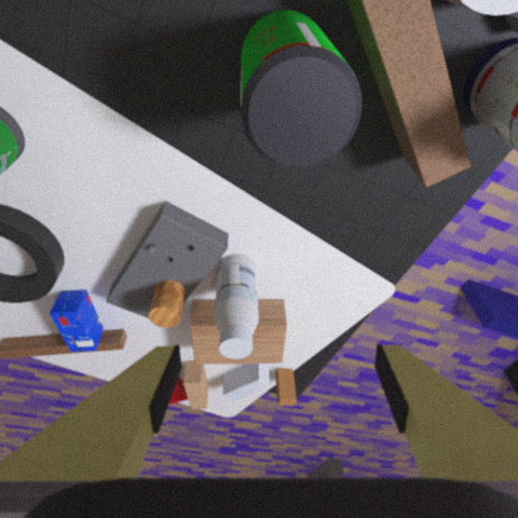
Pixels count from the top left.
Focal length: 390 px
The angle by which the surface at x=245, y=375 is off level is 90 degrees.
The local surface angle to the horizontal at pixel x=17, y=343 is 90 degrees.
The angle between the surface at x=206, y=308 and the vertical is 0 degrees.
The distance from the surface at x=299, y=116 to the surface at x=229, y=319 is 208 millimeters.
